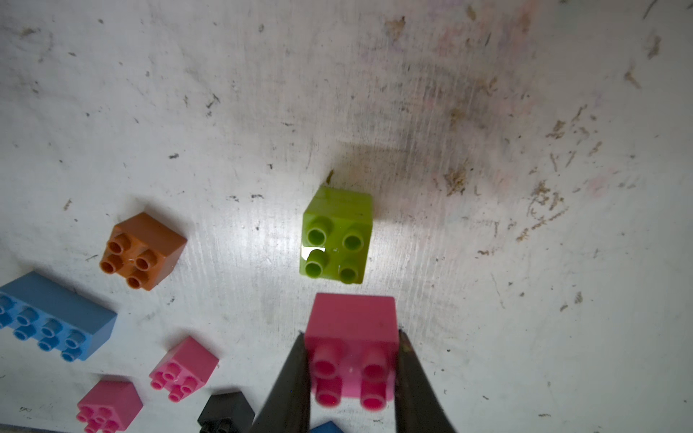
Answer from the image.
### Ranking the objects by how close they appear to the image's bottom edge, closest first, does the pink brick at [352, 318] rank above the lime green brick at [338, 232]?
yes

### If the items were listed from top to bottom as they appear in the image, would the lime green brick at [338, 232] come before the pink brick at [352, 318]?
yes

